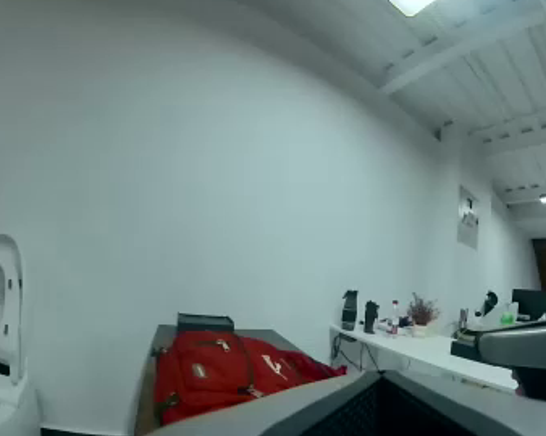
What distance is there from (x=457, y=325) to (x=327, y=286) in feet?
4.544

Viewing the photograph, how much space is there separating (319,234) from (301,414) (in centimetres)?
147.8

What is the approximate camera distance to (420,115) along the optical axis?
2.115 m

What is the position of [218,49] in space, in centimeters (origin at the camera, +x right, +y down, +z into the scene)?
(-38.8, -101.6, 146.0)

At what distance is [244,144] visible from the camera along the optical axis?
1.441 metres

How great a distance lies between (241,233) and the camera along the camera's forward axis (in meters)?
1.366

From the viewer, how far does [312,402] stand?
0.235 ft

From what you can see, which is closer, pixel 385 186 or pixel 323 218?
pixel 323 218

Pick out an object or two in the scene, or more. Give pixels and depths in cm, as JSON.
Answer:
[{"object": "backpack", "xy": [231, 370], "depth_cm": 49.0}]

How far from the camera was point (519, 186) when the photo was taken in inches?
98.47

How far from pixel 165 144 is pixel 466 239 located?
8.057 ft

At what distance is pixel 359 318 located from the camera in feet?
5.020

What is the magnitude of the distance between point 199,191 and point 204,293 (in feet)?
1.662

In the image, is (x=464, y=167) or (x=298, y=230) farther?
(x=464, y=167)

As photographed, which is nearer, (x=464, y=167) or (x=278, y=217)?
(x=278, y=217)

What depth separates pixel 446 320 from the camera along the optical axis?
1.584 metres

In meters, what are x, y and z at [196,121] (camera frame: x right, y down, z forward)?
(-0.424, -0.509, 1.368)

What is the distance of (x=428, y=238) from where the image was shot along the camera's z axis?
6.237ft
